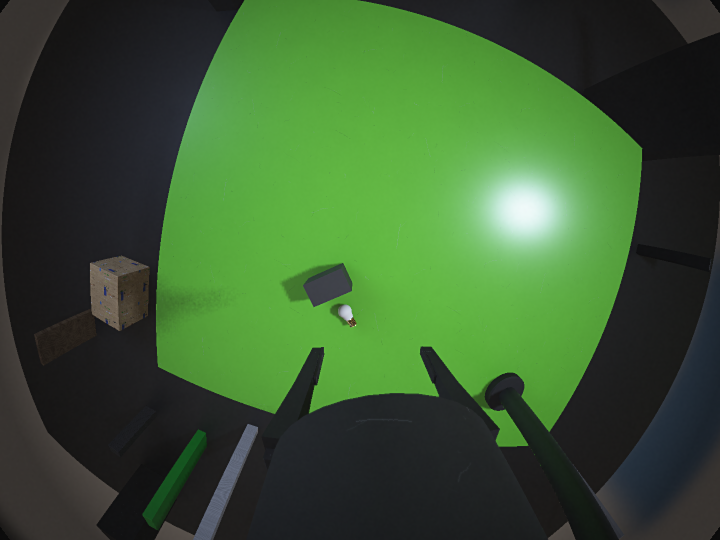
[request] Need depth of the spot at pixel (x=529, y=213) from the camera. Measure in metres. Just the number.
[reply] 0.427
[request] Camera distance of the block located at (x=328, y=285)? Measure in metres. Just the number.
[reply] 0.398
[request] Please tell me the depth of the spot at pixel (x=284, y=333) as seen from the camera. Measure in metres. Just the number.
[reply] 0.467
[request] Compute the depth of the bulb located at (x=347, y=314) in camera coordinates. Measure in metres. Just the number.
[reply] 0.438
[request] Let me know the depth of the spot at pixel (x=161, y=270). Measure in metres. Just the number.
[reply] 0.444
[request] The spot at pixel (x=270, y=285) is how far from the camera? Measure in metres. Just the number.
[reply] 0.450
